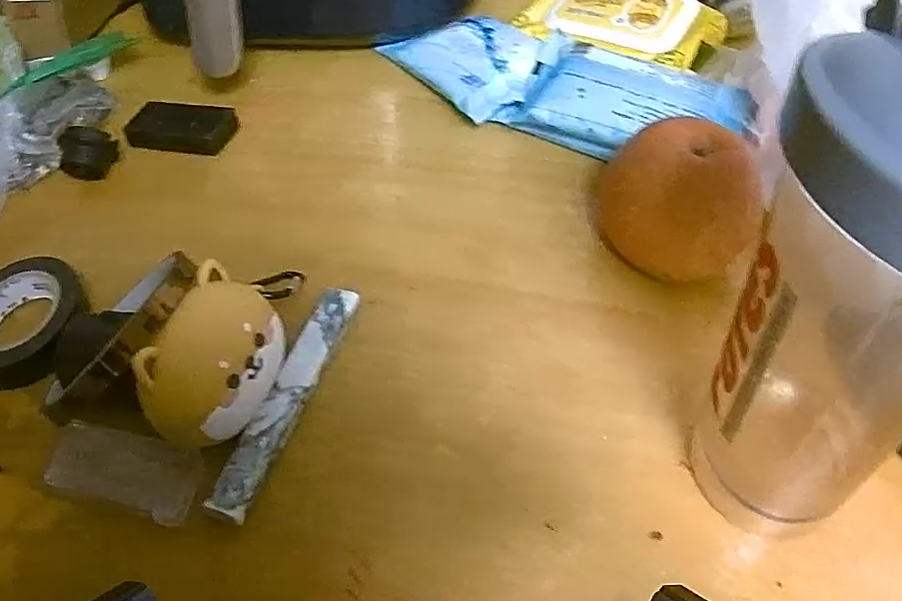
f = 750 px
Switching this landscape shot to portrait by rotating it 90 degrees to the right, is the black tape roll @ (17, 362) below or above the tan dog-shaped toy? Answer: above
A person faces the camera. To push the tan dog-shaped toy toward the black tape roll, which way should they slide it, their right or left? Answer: right
